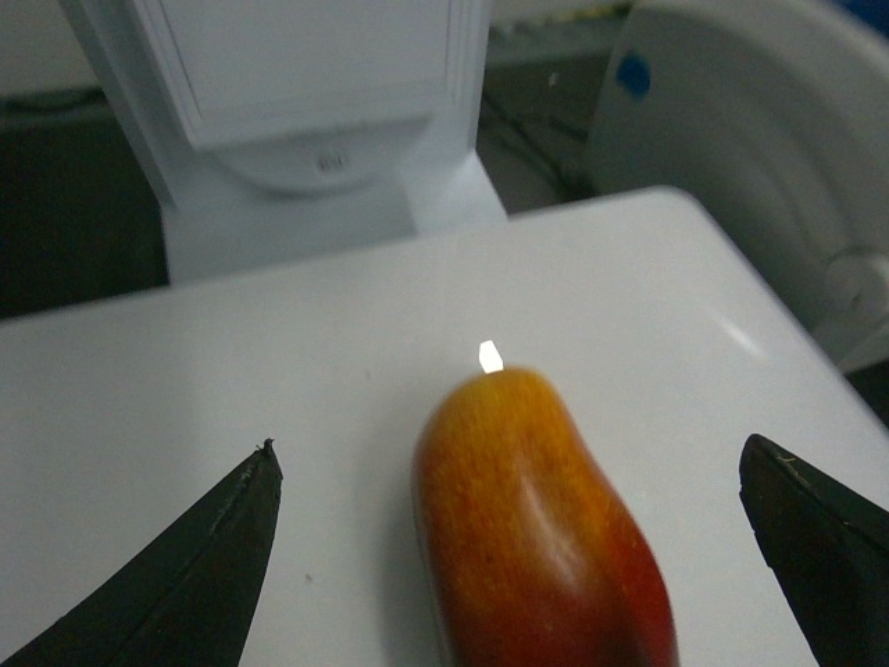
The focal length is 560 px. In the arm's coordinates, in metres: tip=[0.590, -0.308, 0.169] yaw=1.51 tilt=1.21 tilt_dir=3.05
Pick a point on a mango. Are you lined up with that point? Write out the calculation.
Mango: at (542, 544)
Spot straight below the gripper: (481, 554)
Gap right in the image ≈ 0.015 m
Gap up in the image ≈ 0.002 m
Image right, in the arm's axes = (cos(yaw), sin(yaw)) = (cos(1.51), sin(1.51)) = (0.061, 0.998)
Image up, in the arm's axes = (-sin(yaw), cos(yaw)) = (-0.998, 0.061)
Move = gap right · image right + gap up · image up = 0.015 · (0.061, 0.998) + 0.002 · (-0.998, 0.061) = (-0.001, 0.015) m
Target = tip + move = (0.590, -0.308) + (-0.001, 0.015) = (0.589, -0.293) m
Distance to move = √((-0.001)² + 0.015²) = 0.015 m
Lined up (within 0.02 m)? 0.015 < 0.02, so yes
